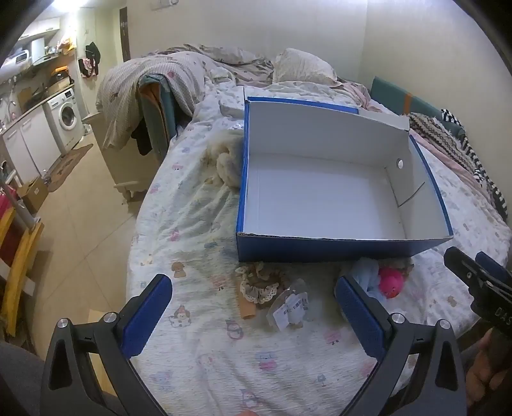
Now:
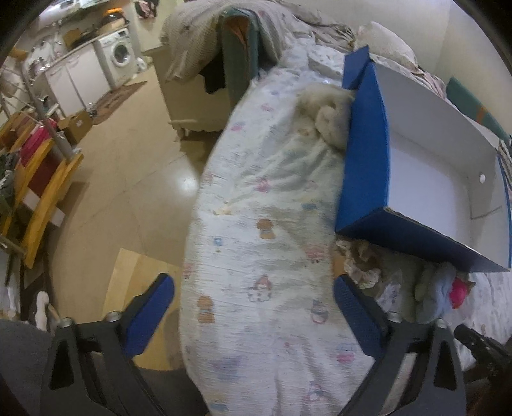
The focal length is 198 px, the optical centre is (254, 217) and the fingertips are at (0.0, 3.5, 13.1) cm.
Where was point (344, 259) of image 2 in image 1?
[241, 282]
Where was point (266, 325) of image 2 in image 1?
[188, 344]
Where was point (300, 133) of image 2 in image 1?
[206, 183]
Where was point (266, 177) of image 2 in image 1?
[177, 227]
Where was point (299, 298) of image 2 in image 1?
[214, 320]
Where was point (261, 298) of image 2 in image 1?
[183, 324]
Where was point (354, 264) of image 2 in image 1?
[247, 284]
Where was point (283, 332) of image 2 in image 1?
[205, 349]
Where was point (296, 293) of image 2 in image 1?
[211, 317]
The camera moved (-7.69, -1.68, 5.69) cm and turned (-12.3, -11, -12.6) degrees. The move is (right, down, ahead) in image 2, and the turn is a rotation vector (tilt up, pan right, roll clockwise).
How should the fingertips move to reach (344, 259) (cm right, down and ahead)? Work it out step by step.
Match in image 1: (241, 282)
Lens distortion: too large to triangulate
Depth ≈ 19.6 cm
Right of the camera ≈ 9.9 cm
Down from the camera ≈ 4.6 cm
Offset = (right, down, depth) - fingertips = (9.9, 4.6, 19.6) - (0.0, 3.5, 13.1) = (9.9, 1.1, 6.5) cm
Between the fingers? no
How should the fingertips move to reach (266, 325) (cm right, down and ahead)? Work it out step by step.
Match in image 1: (188, 344)
Lens distortion: too large to triangulate
Depth ≈ 17.7 cm
Right of the camera ≈ 1.2 cm
Down from the camera ≈ 10.8 cm
Offset = (right, down, depth) - fingertips = (1.2, 10.8, 17.7) - (0.0, 3.5, 13.1) = (1.2, 7.3, 4.6) cm
Between the fingers? no
